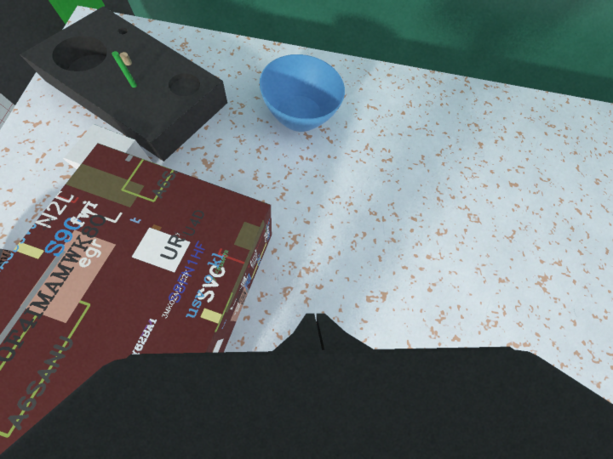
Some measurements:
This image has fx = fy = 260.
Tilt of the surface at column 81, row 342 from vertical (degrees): 90
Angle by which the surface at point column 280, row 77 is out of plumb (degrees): 26
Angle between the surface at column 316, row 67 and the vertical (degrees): 17
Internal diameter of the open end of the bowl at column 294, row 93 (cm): 9.4
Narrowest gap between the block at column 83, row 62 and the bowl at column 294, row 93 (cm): 4.4
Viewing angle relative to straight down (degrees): 21
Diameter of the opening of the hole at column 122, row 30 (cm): 1.1
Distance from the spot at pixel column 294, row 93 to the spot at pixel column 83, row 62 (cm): 25.1
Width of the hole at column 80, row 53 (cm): 5.4
